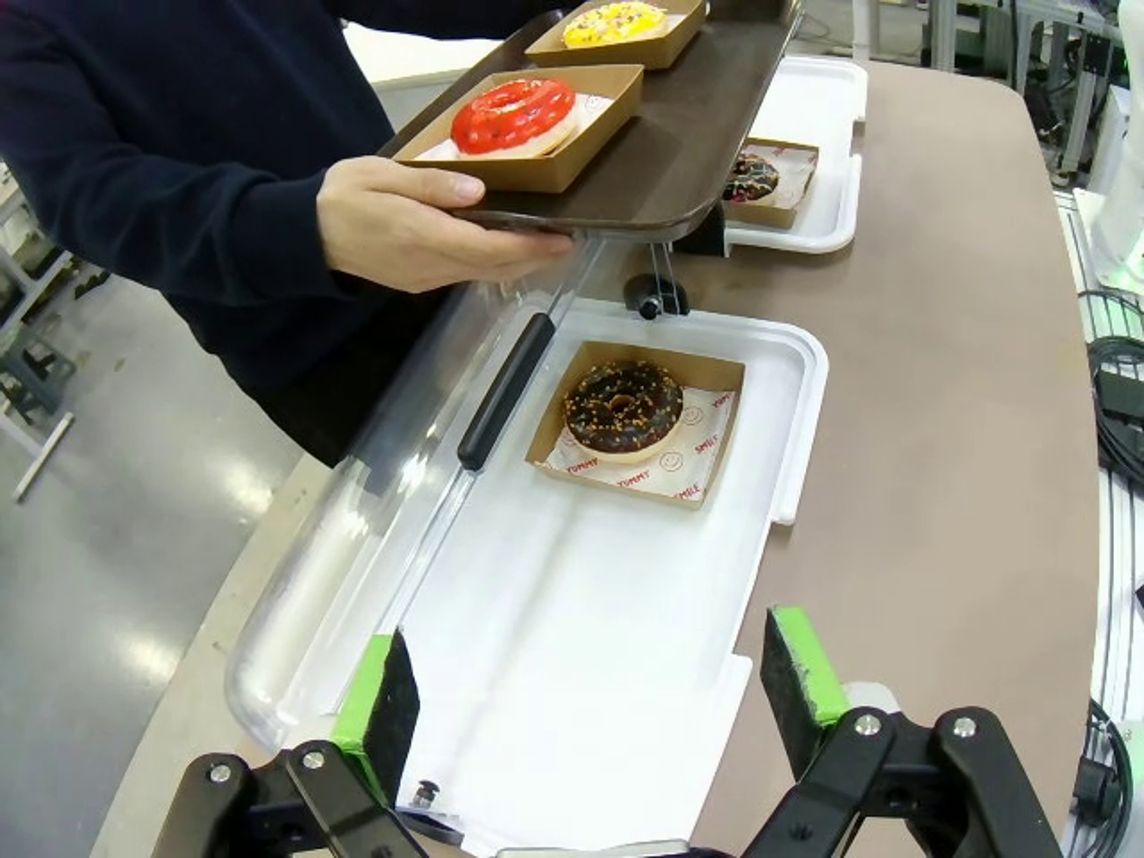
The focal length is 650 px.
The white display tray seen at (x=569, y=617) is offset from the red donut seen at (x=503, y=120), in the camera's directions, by 3.9 centimeters right, 31.0 centimeters down and 9.1 centimeters forward.
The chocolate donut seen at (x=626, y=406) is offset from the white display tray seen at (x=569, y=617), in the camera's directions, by 4.4 centimeters right, 14.9 centimeters up and 5.9 centimeters forward.
